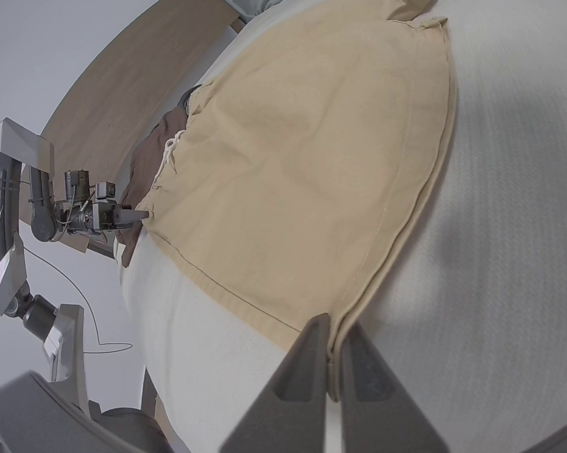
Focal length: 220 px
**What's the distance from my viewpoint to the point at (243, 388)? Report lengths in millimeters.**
125 mm.

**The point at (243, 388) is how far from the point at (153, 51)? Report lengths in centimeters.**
129.9 cm.

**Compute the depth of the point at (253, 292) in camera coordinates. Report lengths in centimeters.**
14.6 cm.

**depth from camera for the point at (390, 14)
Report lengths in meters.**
0.131 m.

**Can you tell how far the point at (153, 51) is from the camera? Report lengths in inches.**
31.6 in.

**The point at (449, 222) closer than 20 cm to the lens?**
Yes.

